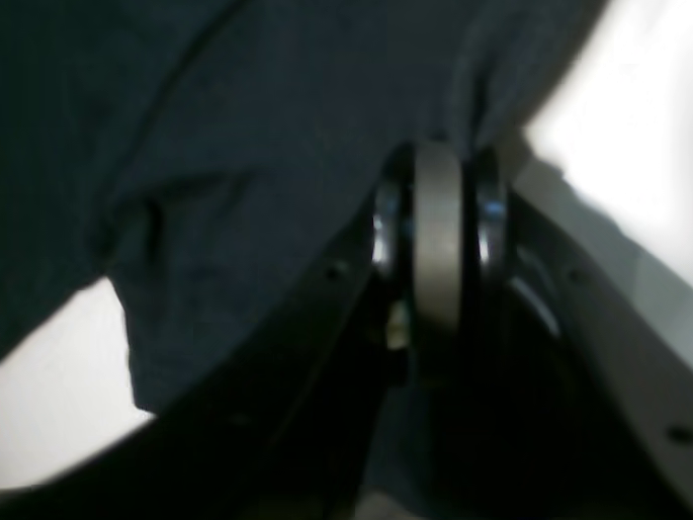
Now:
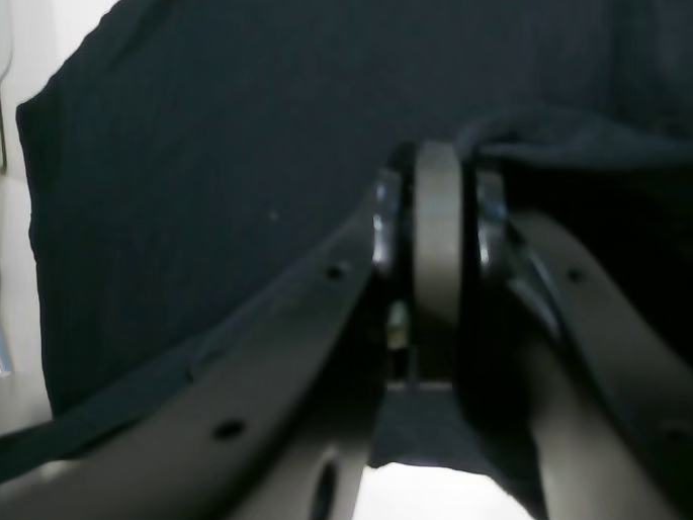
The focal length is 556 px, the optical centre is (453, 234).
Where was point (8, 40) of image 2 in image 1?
out of view
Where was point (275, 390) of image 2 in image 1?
on the gripper
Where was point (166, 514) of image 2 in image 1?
on the gripper
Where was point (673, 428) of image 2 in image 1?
on the gripper
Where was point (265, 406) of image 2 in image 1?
on the gripper
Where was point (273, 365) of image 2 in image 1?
on the gripper
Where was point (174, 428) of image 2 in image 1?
on the gripper
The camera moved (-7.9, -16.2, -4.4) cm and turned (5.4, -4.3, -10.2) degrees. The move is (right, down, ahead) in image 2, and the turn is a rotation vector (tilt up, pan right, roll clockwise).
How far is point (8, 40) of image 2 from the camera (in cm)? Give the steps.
In image 1: out of view, so can't triangulate
Depth by eye ~ 55.8 cm
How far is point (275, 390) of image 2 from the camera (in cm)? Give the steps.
In image 1: it moves with the camera, so can't triangulate
Depth by eye ~ 6.4 cm
